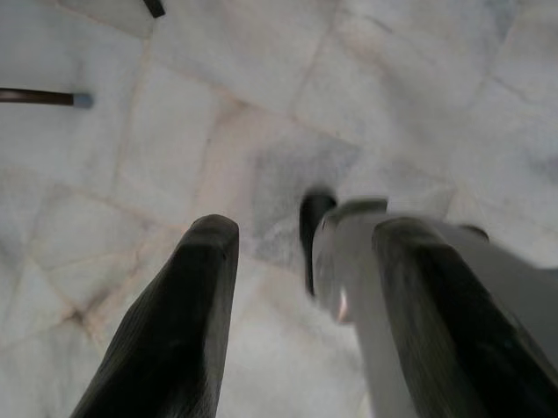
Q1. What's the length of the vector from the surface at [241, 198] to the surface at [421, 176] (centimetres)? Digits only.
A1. 30.9

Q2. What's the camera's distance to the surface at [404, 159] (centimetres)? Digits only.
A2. 60.3

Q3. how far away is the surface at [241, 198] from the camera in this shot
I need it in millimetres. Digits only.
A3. 620

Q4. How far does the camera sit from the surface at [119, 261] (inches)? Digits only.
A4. 25.2

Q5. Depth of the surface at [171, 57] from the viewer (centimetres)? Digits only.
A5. 60.9

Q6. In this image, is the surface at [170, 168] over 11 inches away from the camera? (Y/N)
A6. Y

